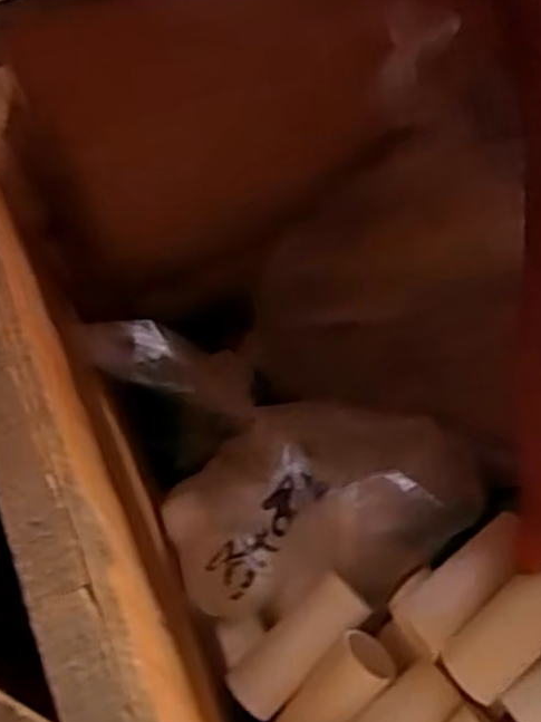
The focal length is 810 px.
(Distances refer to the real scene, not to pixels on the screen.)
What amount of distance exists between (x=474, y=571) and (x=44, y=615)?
156 mm

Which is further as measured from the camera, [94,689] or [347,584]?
[347,584]

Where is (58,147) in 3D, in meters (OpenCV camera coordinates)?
(-0.086, -0.087, 0.339)

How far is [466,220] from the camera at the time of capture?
358 millimetres

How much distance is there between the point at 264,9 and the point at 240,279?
140 mm

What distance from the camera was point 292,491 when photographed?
0.30m

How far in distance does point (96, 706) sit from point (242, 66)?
257 mm

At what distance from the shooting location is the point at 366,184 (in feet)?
1.26

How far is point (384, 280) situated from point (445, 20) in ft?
0.42

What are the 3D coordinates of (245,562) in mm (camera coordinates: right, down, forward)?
(-8, 74, 301)

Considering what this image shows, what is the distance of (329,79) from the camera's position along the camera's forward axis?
0.34 meters

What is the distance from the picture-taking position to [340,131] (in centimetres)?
36.1

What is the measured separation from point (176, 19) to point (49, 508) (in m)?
0.22

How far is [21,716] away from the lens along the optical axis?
0.19 m

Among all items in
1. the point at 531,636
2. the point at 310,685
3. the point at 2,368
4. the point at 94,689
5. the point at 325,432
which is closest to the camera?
the point at 94,689

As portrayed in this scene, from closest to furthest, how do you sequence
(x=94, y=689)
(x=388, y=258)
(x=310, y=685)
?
1. (x=94, y=689)
2. (x=310, y=685)
3. (x=388, y=258)

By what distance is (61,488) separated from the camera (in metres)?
0.21

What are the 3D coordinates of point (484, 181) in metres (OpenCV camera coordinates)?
(0.094, -0.079, 0.350)

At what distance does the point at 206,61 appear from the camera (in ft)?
1.13

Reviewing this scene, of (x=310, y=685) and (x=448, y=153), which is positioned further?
(x=448, y=153)

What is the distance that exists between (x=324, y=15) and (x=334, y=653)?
240mm

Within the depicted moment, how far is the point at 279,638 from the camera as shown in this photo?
305mm
